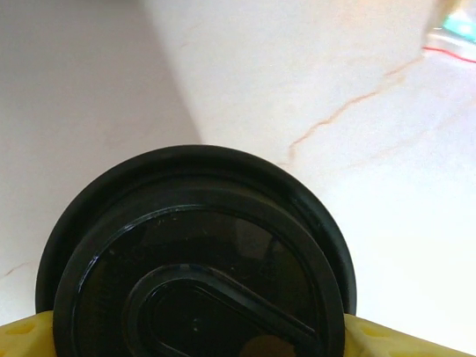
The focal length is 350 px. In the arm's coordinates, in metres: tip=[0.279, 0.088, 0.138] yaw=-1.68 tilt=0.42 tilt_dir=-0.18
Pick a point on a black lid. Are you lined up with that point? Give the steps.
Black lid: pixel (195, 305)
Going straight down, the gripper lands at: (198, 331)
Error right in the picture ≈ -0.001 m
Error up in the picture ≈ 0.011 m
Picture right, in the arm's axes = (cos(yaw), sin(yaw)) = (cos(-1.68), sin(-1.68)) = (-0.109, -0.994)
Picture up, in the arm's axes = (-sin(yaw), cos(yaw)) = (0.994, -0.109)
Move = error right × picture right + error up × picture up = -0.001 × (-0.109, -0.994) + 0.011 × (0.994, -0.109) = (0.011, 0.000) m
New position = tip + move = (0.279, 0.088) + (0.011, 0.000) = (0.290, 0.088) m
Distance to move = √(0.011² + 0.000²) = 0.011 m
Lined up (within 0.02 m)? 0.011 < 0.02, so yes
